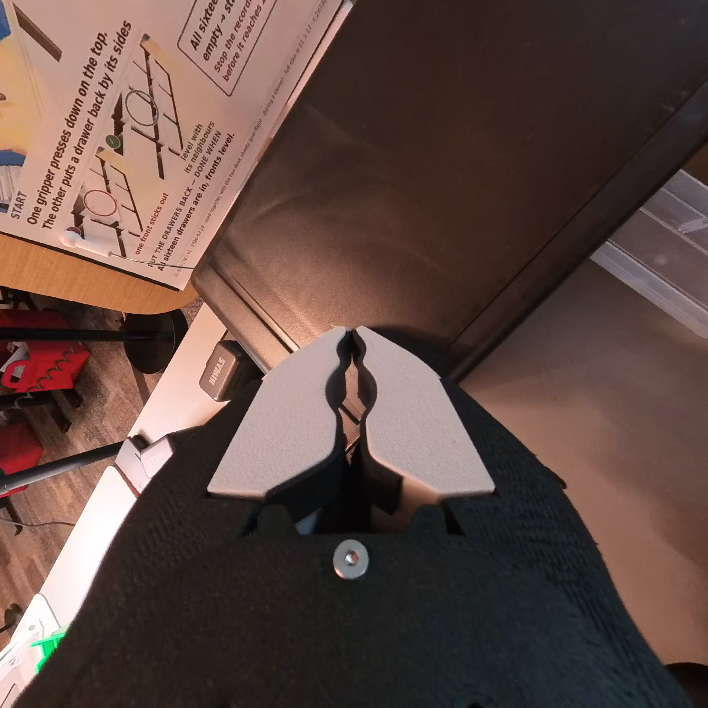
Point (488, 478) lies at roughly 7 cm from the camera.
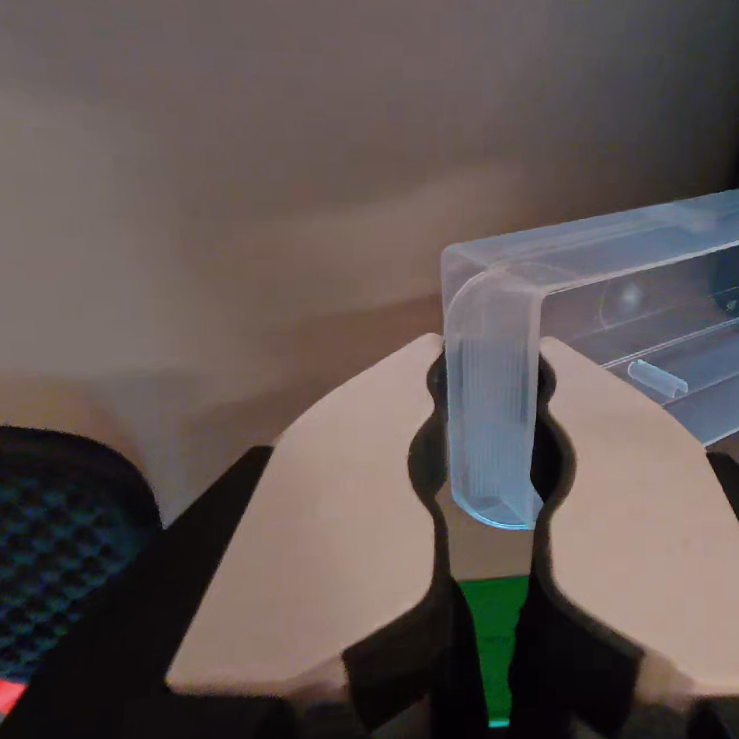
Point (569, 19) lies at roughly 24 cm from the camera.
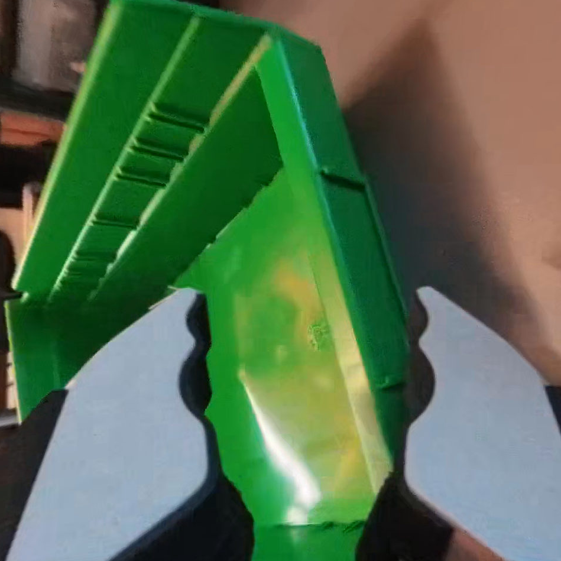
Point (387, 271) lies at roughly 16 cm from the camera.
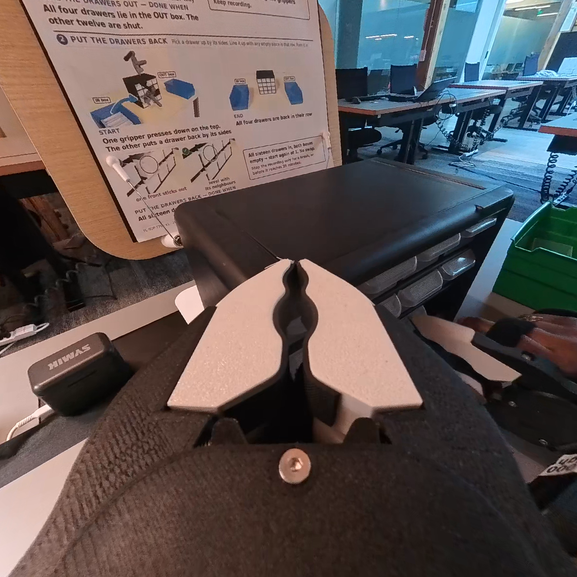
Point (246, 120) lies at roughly 30 cm from the camera.
